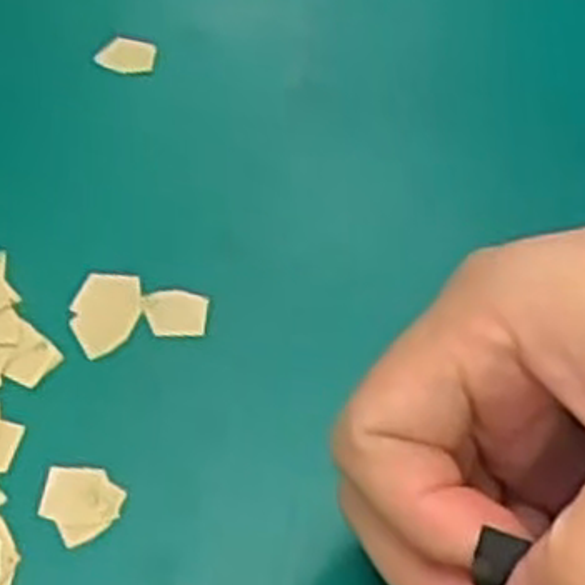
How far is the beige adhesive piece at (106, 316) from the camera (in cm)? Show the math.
Edges: (96, 272), (96, 360)
True span ≈ 2.2 cm
Apparent span = 360 - 272 = 88 px
Focal length ≈ 1220 px
Distance from the camera = focal length × true span / apparent span = 1220 × 2.2 / 88 = 30.5 cm
